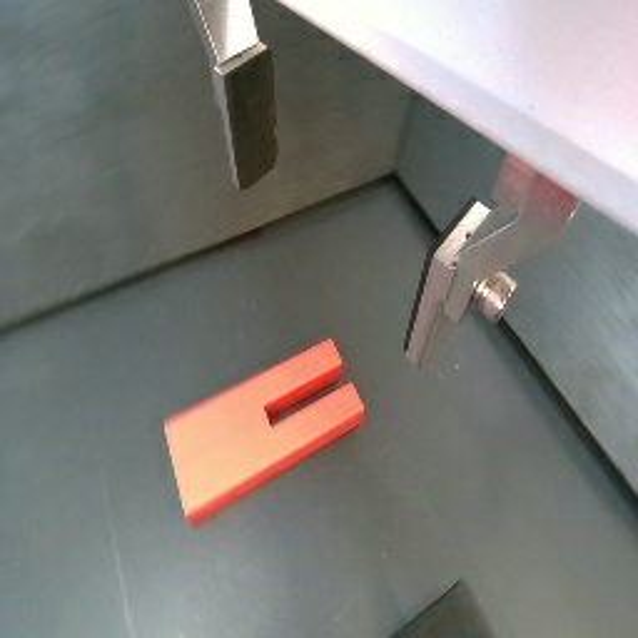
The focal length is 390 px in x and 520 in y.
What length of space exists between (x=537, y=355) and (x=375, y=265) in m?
0.114

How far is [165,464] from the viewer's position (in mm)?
208

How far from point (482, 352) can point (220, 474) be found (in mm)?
175

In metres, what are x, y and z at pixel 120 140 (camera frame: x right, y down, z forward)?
(-0.118, -0.083, 0.240)

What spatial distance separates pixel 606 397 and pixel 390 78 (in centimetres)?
22.5

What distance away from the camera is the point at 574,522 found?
21.0cm

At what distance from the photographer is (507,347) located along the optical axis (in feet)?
0.852

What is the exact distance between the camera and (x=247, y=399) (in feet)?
0.695

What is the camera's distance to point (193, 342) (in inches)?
9.57

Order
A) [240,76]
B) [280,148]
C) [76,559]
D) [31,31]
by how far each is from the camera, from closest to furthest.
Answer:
[240,76] < [76,559] < [31,31] < [280,148]

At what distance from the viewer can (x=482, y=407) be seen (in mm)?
238

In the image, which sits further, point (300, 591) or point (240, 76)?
point (300, 591)

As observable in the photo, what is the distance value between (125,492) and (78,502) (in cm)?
2.3

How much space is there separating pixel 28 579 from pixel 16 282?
126mm

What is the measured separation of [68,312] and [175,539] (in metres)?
0.134

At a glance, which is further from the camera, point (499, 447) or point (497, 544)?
point (499, 447)

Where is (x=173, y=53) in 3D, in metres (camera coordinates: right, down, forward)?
(-0.088, -0.126, 0.244)

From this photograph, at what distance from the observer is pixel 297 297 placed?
26.5cm

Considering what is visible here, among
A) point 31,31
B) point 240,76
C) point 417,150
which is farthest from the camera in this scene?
point 417,150

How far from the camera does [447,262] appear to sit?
10.7cm

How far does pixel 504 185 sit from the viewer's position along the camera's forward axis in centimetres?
9.1

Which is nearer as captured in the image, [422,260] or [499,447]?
[499,447]

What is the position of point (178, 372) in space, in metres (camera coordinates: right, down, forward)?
(-0.080, 0.024, 0.233)
